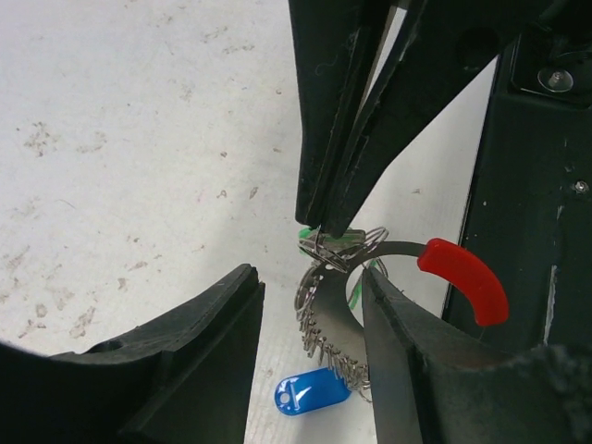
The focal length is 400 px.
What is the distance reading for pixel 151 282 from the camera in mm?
285

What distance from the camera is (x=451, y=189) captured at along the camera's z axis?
0.988ft

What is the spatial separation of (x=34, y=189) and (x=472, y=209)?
34.0 cm

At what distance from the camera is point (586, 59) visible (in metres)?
0.343

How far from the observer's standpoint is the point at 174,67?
377 millimetres

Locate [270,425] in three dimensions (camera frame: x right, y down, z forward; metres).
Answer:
(-0.015, 0.122, 0.239)

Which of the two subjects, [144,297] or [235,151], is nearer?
[144,297]

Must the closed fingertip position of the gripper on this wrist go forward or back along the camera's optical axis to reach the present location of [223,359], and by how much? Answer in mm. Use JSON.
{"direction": "back", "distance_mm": 51}

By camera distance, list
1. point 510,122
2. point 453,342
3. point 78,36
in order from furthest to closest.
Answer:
point 78,36
point 510,122
point 453,342

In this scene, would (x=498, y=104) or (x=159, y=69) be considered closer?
(x=498, y=104)

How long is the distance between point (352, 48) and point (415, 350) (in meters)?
0.062

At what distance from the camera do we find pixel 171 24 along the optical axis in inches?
15.92

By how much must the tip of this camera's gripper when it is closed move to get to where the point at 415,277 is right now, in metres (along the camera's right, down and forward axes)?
(0.079, 0.020, 0.124)

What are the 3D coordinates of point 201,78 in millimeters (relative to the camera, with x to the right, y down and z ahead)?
(-85, -130, 369)

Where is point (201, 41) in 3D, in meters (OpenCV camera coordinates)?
(-0.090, -0.173, 0.391)

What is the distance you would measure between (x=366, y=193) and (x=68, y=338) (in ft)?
0.809

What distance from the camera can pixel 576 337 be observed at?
0.249 m

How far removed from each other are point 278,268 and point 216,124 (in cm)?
14.2

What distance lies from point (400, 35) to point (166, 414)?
82 mm

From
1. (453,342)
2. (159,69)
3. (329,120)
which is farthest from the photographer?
(159,69)

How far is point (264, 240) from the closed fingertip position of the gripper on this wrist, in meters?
0.147

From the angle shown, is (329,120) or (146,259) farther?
(146,259)

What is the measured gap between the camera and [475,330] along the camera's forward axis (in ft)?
0.833

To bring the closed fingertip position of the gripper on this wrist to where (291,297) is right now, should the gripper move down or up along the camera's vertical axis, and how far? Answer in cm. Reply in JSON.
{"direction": "down", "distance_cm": 3.2}

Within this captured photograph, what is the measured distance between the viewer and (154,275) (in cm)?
28.8

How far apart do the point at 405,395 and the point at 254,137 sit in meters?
0.293

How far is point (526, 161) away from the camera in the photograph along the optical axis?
0.307m
